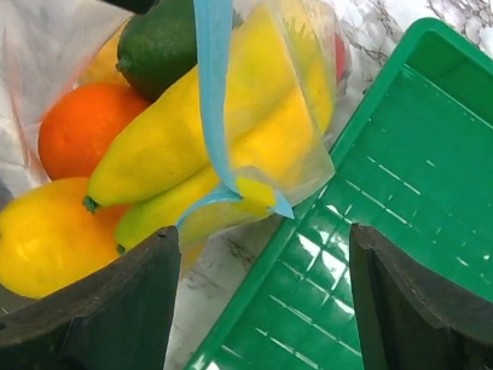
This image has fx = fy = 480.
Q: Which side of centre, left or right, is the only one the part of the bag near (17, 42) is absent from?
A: right
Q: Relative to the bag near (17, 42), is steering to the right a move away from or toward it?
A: away from
